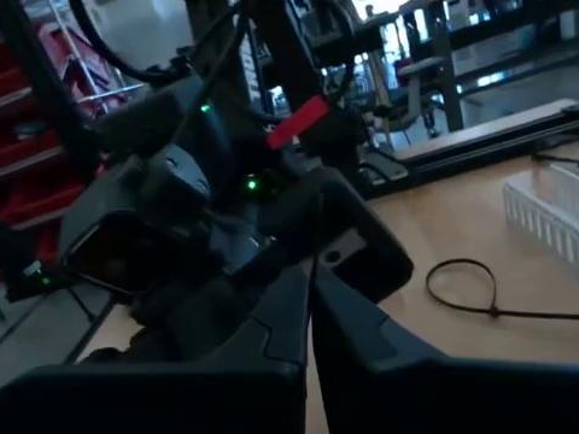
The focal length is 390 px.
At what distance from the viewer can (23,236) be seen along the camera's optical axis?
0.680 metres

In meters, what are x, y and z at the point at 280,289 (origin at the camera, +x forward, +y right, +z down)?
(0.088, -0.002, 0.016)

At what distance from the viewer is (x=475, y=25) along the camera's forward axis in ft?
6.672

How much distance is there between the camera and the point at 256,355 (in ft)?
0.199

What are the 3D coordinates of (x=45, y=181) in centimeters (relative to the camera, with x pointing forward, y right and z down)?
(221.2, -144.3, -21.0)

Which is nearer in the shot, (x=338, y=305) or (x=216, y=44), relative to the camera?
(x=338, y=305)

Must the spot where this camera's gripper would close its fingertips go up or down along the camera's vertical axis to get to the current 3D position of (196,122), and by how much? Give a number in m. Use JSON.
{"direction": "up", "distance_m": 0.071}

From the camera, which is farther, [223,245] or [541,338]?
[541,338]

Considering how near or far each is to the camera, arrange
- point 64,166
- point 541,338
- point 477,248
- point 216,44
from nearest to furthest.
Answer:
point 541,338 → point 216,44 → point 477,248 → point 64,166

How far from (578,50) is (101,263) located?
9.776 feet

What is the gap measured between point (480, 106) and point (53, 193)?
2839mm

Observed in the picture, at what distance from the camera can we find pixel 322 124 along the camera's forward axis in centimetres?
51.7

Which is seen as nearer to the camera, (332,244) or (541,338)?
(332,244)

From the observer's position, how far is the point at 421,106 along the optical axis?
7.193 ft

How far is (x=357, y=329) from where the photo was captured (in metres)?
0.070

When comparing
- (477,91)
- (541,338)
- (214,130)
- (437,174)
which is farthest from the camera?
(477,91)

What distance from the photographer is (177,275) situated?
181mm

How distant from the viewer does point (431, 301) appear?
35.0cm

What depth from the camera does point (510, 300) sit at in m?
0.322

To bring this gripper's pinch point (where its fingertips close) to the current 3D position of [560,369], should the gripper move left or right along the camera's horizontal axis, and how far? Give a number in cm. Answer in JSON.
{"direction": "right", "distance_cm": 2.1}

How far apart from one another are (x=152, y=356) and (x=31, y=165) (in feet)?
7.894

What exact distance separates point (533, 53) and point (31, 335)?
11.414 ft

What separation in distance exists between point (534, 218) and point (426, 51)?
2.068m

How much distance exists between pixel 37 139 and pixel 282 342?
7.914 ft

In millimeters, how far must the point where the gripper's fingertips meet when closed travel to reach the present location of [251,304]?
64

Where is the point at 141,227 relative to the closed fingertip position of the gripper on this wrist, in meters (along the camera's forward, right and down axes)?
(0.059, -0.068, -0.014)

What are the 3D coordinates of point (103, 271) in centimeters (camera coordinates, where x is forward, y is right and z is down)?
(17.3, -8.5, 2.5)
